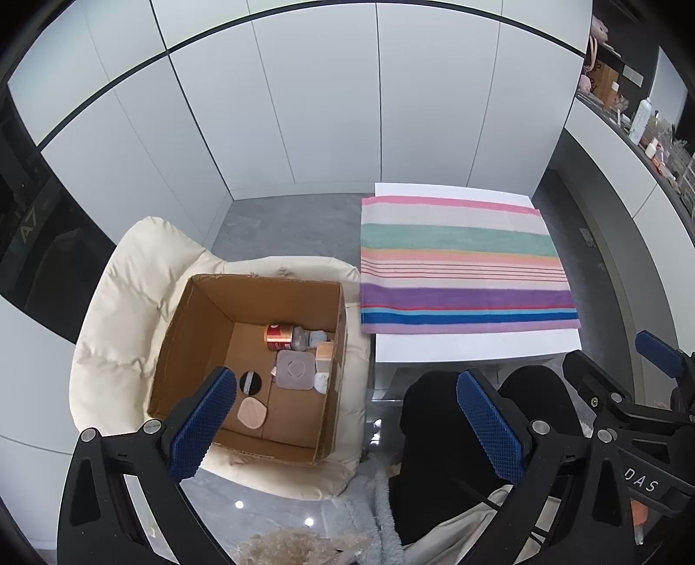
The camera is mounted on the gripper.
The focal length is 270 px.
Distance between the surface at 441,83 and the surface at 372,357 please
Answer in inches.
41.6 inches

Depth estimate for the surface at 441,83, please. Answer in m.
0.775 meters

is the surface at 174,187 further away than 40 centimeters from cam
yes

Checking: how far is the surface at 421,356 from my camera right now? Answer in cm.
51.6 centimeters

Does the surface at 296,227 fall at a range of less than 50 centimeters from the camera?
no

